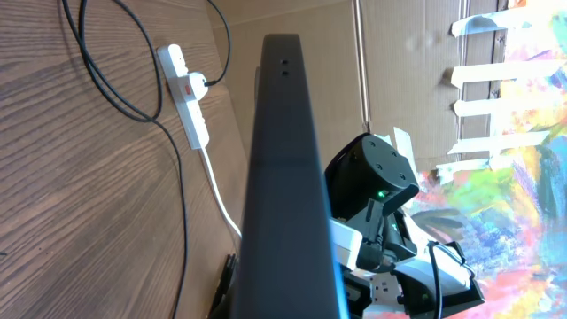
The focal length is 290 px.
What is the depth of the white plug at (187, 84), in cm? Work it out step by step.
Physical size ≈ 20.3 cm
Edges: (174, 44), (207, 143)
Size in the image = √((207 - 174)² + (143 - 44)²) = 104 px
Depth = focal length × physical size / size in the image = 290 × 20.3 / 104 = 56.6 cm
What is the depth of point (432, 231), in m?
1.16
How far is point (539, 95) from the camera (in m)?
0.92
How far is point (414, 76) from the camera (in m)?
0.91
